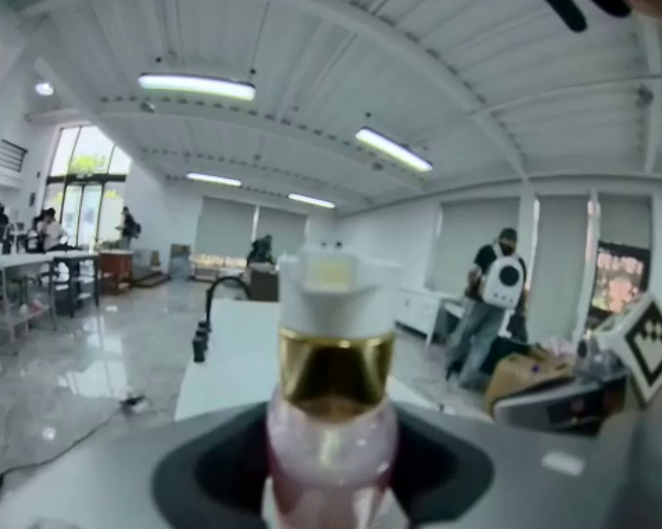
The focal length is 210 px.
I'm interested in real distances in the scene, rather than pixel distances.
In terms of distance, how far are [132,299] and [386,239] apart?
5.257 metres

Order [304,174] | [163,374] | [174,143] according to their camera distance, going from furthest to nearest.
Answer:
1. [304,174]
2. [174,143]
3. [163,374]

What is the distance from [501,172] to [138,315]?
18.002ft

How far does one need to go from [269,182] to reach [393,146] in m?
3.296

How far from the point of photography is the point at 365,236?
220.87 inches

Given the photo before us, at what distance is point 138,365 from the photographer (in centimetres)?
113.3

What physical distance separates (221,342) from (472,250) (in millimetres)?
3844

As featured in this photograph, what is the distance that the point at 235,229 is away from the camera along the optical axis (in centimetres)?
510.8

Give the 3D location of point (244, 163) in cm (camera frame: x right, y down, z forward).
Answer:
(-182.2, -224.7, 423.1)

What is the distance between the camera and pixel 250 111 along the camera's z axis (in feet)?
8.234

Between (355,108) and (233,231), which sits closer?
(355,108)

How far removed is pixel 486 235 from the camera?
3073 mm

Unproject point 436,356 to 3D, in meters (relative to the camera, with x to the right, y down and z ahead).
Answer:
(1.466, 1.213, 2.522)

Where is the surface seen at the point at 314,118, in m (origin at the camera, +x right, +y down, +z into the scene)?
(-0.206, -1.991, 2.627)

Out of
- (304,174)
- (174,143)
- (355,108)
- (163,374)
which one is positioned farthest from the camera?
(304,174)

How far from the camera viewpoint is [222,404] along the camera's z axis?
0.427m

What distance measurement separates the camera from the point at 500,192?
111.77 inches

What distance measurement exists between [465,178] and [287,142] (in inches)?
119.20

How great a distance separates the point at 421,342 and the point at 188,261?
553.1 cm

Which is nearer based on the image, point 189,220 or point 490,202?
point 490,202

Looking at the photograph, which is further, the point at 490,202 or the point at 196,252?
the point at 196,252

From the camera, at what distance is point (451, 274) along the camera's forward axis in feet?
11.548

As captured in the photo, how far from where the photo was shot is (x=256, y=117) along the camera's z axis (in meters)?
2.573
